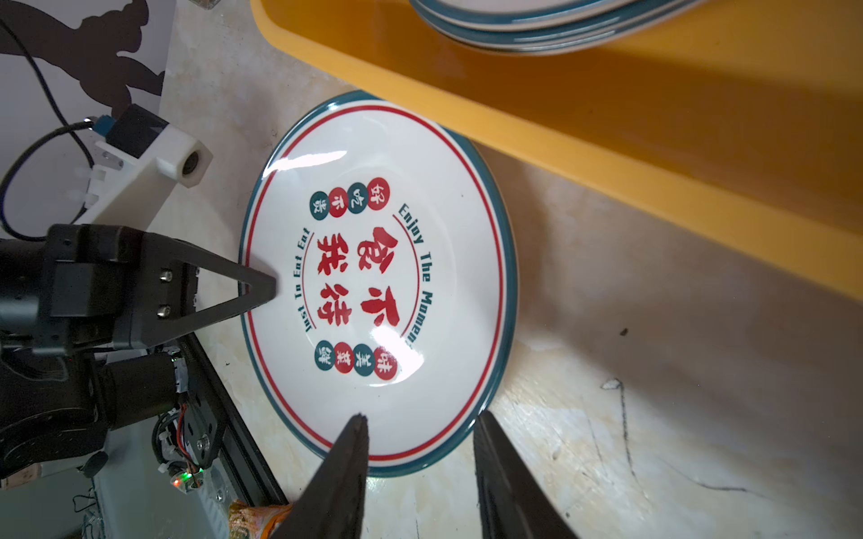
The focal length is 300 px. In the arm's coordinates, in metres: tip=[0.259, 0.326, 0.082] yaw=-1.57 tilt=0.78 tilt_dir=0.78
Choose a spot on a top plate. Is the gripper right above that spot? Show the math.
Top plate: pixel (375, 225)
Going straight down, the gripper lands at: (484, 379)
Error right in the picture ≈ -0.068 m
Error up in the picture ≈ 0.073 m
Picture right, in the arm's axes = (cos(yaw), sin(yaw)) = (cos(-1.57), sin(-1.57)) = (0.001, -1.000)
Picture up, in the arm's axes = (-sin(yaw), cos(yaw)) = (1.000, 0.001)
Move = error right · picture right + error up · picture up = -0.068 · (0.001, -1.000) + 0.073 · (1.000, 0.001) = (0.073, 0.068) m
Goal = tip + move = (0.259, 0.326) + (0.073, 0.068) = (0.332, 0.394) m
Distance to move = √(0.073² + 0.068²) = 0.100 m
Lined up (within 0.02 m)? 0.100 ≥ 0.02, so no
